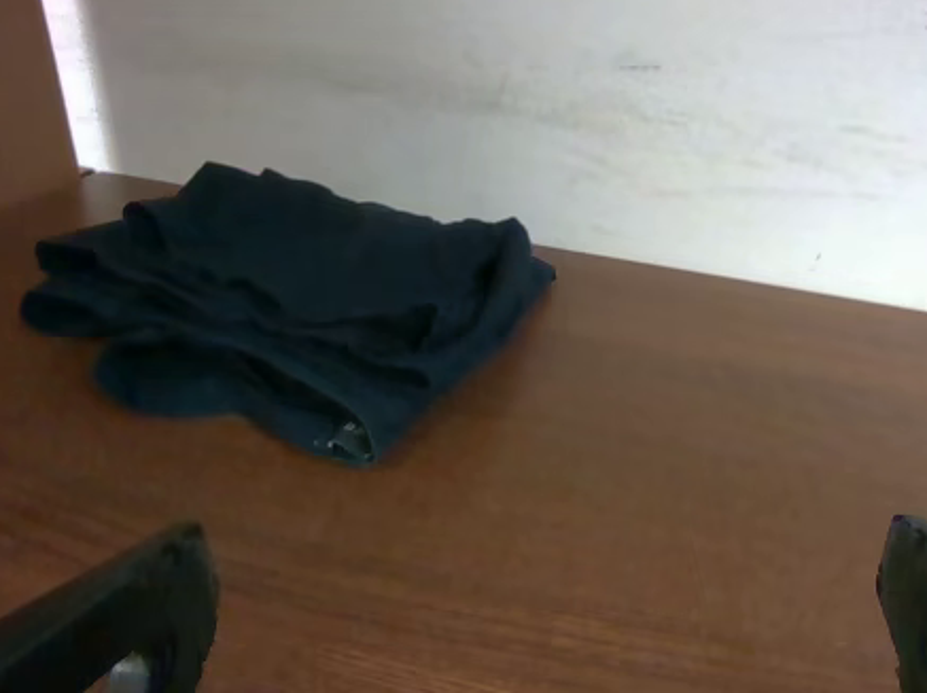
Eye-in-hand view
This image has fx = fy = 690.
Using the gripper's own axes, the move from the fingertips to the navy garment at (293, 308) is 0.152 m to the left, 0.103 m down and 0.291 m forward.
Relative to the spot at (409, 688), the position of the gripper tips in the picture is higher.
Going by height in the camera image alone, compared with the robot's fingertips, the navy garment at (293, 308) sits higher.
